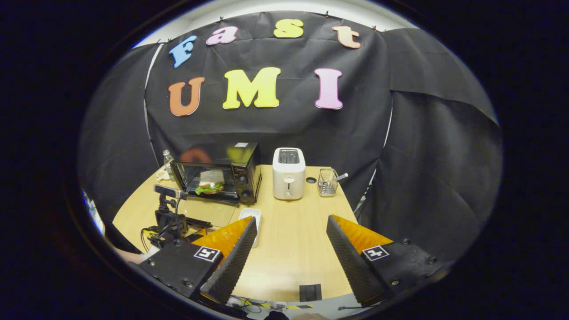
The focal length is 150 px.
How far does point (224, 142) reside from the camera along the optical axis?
843mm

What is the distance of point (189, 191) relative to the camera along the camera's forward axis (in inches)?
19.44

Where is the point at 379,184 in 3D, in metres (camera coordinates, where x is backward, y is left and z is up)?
(-0.811, -0.640, -0.161)

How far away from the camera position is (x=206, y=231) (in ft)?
1.239

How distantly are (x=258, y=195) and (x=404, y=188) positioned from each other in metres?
0.762

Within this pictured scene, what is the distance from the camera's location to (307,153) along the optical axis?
86.7cm

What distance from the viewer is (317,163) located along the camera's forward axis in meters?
0.891

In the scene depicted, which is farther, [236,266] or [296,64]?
[296,64]

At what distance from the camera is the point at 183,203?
486 millimetres

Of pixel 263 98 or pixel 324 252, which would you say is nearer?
pixel 324 252

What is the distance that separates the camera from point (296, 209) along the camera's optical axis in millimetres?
506

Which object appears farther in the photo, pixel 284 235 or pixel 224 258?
pixel 284 235

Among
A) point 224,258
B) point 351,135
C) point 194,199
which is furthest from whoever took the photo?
point 351,135

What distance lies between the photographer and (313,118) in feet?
2.521

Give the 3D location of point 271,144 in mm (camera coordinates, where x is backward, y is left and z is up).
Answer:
(-851, 87, 129)

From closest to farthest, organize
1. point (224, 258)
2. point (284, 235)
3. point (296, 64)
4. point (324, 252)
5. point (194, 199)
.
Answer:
point (224, 258) < point (324, 252) < point (284, 235) < point (194, 199) < point (296, 64)

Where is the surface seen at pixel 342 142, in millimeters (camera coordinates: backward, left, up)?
(-822, -347, 143)

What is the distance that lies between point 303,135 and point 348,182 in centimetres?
50.2

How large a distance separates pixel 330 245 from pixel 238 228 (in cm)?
36.7

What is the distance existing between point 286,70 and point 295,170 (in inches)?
25.72

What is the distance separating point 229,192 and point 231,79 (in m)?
0.737

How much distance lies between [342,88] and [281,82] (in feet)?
1.155

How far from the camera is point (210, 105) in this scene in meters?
0.743
